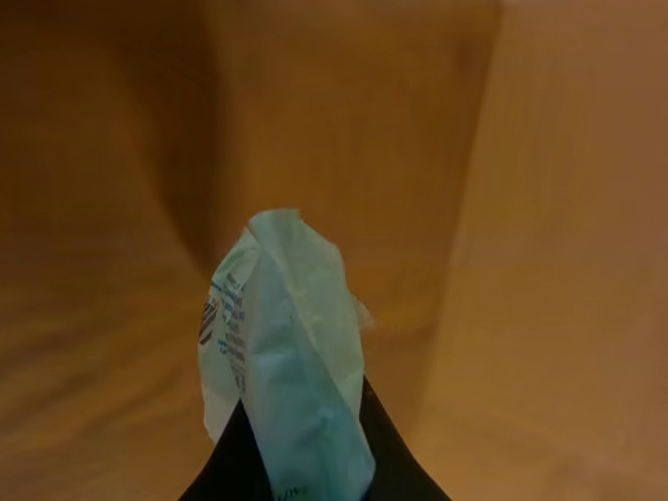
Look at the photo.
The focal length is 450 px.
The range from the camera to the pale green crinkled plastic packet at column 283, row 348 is 7.3 cm.
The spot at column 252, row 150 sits 22.7 cm from the camera.
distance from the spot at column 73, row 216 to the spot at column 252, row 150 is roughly 9.4 cm
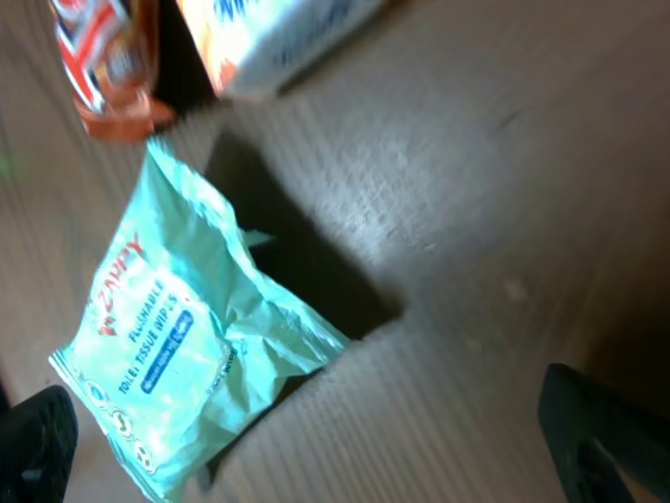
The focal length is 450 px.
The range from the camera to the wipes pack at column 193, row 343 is 13.5 cm.
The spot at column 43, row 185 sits 21.4 cm from the camera.
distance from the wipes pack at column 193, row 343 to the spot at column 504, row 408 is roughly 8.8 cm
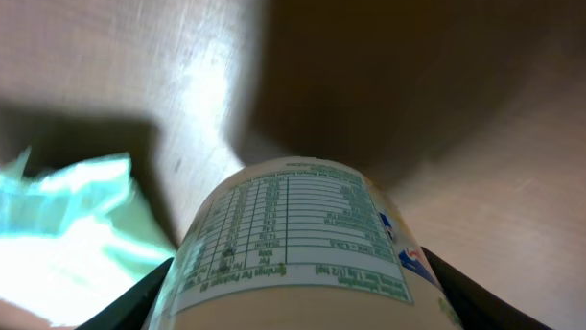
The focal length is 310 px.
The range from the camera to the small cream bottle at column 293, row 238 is 6.2 cm.
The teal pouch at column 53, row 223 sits 12.3 cm from the camera.
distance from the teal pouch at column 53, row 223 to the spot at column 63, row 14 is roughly 8.3 cm
